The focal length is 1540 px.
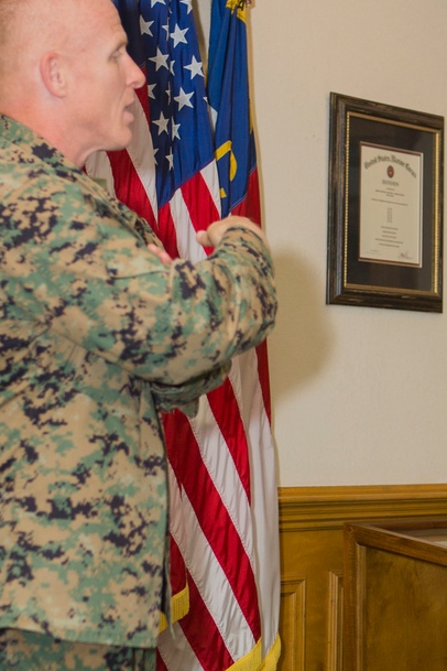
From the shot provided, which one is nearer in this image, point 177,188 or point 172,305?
point 172,305

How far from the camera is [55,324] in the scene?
1.96 meters

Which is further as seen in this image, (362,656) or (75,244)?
(362,656)

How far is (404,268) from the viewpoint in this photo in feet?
14.1

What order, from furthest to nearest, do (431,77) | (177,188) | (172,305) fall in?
(431,77) > (177,188) > (172,305)

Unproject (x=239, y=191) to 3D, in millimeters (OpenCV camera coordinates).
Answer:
(38, -331, 3537)

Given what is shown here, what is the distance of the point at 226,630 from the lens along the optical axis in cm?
343

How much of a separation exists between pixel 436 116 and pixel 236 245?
8.03 ft

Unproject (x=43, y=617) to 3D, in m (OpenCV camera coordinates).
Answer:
(-0.22, 0.35, 1.94)

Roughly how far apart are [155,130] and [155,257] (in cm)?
146

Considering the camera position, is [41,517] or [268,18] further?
[268,18]

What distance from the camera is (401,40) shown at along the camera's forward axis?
433 cm

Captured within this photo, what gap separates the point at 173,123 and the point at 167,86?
0.08 meters

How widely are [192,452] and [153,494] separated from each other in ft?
4.34

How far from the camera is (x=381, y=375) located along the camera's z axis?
4.25 m

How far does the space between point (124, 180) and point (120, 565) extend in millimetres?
1442

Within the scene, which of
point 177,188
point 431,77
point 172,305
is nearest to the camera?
point 172,305

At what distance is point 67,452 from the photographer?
2.00 meters

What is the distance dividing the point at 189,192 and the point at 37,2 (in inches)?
53.1

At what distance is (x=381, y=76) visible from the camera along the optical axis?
427cm

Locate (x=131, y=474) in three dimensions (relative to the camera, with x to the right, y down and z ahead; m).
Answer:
(-0.12, 0.18, 2.04)

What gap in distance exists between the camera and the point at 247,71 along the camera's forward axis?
12.0ft

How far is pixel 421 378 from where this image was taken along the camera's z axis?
438cm
